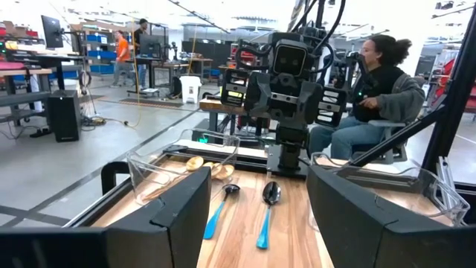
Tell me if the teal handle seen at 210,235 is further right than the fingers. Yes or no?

No.

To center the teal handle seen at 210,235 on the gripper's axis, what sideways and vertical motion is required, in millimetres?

left by 63, down by 262

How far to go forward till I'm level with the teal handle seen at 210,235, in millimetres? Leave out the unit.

250

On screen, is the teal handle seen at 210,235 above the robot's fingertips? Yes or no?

No.

